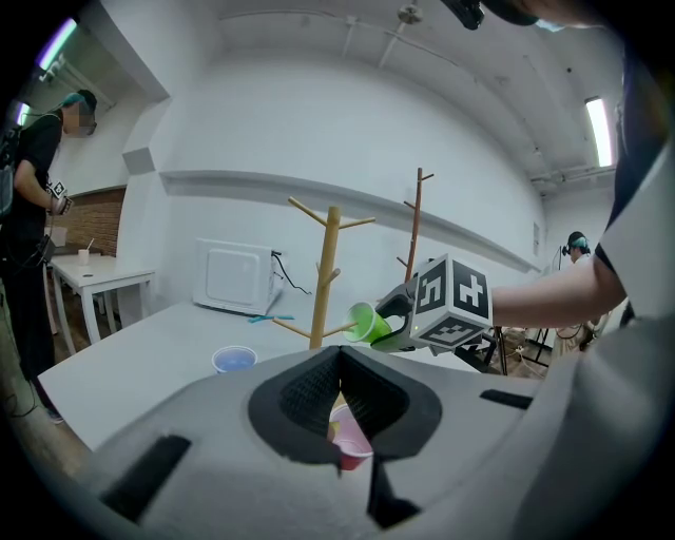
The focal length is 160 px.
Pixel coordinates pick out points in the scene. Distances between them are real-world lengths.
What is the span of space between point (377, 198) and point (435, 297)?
3.591 feet

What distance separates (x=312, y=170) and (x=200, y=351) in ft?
3.557

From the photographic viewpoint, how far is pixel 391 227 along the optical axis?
1224mm

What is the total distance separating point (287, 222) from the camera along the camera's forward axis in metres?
1.076

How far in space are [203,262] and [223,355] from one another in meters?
0.411

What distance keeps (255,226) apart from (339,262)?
0.653m

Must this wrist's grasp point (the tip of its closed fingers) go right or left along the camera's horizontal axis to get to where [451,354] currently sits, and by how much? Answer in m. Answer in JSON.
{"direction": "right", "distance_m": 0.381}

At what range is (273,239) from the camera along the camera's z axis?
3.490 feet

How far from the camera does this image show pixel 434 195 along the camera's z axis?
1.132 metres

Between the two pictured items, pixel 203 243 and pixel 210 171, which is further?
pixel 210 171

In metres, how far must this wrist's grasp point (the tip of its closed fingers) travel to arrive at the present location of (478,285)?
0.148

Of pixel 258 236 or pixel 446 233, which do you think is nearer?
pixel 258 236

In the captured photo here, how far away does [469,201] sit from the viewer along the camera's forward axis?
1217 mm

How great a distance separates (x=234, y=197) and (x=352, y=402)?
52.14 inches

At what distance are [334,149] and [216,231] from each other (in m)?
1.026

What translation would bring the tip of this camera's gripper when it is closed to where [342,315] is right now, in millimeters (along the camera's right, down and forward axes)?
(16, 170, 606)

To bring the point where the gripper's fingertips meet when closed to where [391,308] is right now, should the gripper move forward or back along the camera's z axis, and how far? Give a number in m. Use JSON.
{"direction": "forward", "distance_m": 0.174}

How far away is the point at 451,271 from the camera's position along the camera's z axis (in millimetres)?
139

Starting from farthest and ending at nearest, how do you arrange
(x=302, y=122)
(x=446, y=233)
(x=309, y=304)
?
(x=446, y=233)
(x=302, y=122)
(x=309, y=304)

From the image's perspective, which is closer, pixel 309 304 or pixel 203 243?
pixel 203 243

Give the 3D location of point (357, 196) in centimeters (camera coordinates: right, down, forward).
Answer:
(14.7, -52.6, 111.5)

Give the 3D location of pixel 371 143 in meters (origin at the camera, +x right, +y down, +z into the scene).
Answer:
(0.259, -0.927, 1.000)

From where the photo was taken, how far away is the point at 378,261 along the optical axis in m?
1.218

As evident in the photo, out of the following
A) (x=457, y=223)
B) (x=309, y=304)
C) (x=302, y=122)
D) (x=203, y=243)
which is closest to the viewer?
(x=203, y=243)

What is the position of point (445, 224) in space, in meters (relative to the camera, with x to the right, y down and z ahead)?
(0.969, -0.390, 1.237)

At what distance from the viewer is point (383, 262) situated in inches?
48.27

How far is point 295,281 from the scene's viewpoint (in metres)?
1.105
